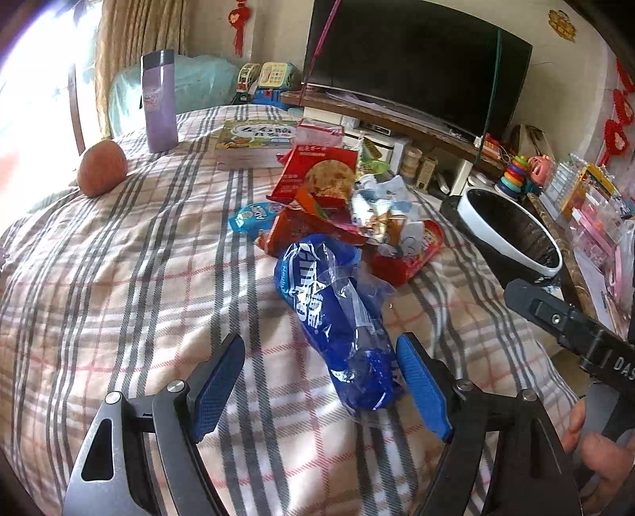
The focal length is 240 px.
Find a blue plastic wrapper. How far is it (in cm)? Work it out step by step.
Location: (337, 318)
Opposite edges: (309, 342), (379, 302)
Apparent size = √((379 - 309)² + (342 - 302)²) = 81 px
True size ≈ 4.1 cm
Distance from the camera = focal length × true size / apparent size = 240 × 4.1 / 81 = 12.1 cm
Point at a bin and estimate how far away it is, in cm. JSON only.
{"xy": [512, 234], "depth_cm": 35.9}
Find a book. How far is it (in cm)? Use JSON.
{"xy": [254, 139], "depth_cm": 31.3}
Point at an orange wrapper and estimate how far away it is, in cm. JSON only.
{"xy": [306, 226], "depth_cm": 16.7}
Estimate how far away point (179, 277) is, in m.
0.169
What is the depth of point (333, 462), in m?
0.100
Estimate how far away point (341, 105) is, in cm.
104.3
